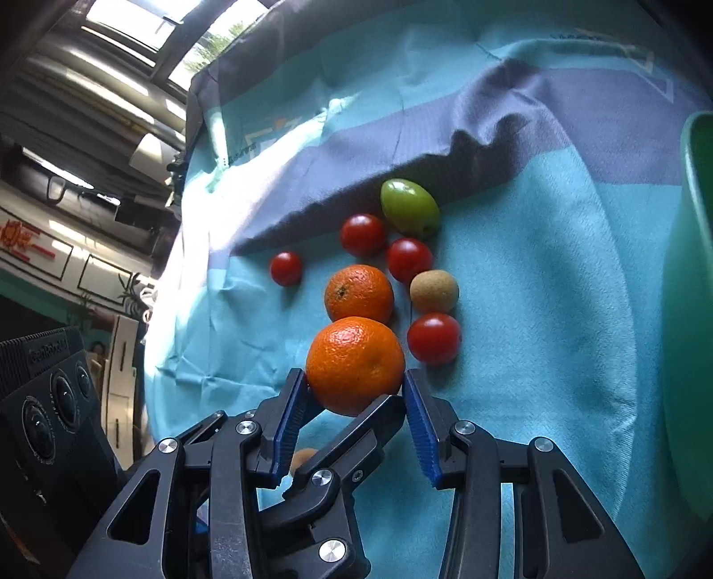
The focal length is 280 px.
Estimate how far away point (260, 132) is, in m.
0.408
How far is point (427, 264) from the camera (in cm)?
15.4
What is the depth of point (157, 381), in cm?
35.7
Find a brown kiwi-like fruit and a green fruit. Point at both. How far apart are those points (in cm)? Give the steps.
Brown kiwi-like fruit: pixel (433, 290), depth ≈ 13.9 cm
Green fruit: pixel (409, 206), depth ≈ 15.8 cm
Gap in the image plane ≈ 5.3 cm
Depth gap = 15.8 - 13.9 = 1.9 cm
Distance = √(gap in the image plane² + depth gap²) = √(5.3² + 1.9²) = 5.6 cm
